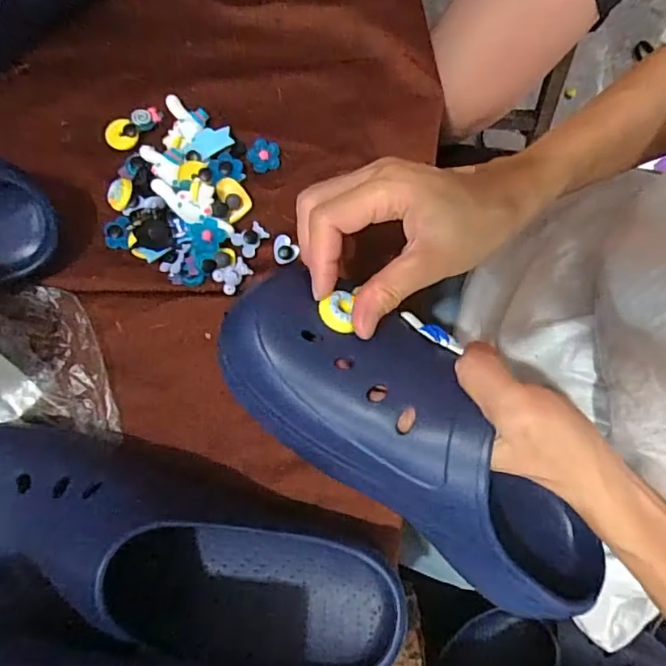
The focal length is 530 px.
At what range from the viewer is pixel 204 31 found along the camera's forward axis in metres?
0.420

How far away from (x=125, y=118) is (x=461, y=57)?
33.5 cm

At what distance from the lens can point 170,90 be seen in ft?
1.362

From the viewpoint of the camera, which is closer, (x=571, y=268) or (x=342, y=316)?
(x=342, y=316)

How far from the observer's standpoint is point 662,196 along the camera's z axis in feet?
0.972

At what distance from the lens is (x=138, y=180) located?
0.395 metres

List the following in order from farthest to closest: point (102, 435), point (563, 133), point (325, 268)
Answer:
point (102, 435) → point (563, 133) → point (325, 268)

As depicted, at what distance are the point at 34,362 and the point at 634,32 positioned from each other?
1476 mm

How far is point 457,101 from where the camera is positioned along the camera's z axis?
1.789 ft

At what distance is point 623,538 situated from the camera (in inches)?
10.19

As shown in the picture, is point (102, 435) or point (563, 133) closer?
point (563, 133)

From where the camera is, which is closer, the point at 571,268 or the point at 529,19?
the point at 571,268

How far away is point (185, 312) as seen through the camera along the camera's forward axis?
38.7cm

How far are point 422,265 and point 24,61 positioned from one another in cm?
38.5

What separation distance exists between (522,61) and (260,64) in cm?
28.6

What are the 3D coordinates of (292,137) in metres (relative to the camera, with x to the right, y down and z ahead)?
(-0.032, -0.154, 0.411)

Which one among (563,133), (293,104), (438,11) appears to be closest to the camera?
(563,133)

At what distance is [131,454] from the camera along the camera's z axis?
1.153ft

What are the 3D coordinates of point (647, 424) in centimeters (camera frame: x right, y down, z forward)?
(15.6, 4.5, 26.1)

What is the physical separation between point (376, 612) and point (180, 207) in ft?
0.976

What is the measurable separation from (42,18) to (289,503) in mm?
427

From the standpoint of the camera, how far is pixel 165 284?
0.393 metres

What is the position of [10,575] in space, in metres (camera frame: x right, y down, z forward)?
(-0.175, 0.131, 0.298)
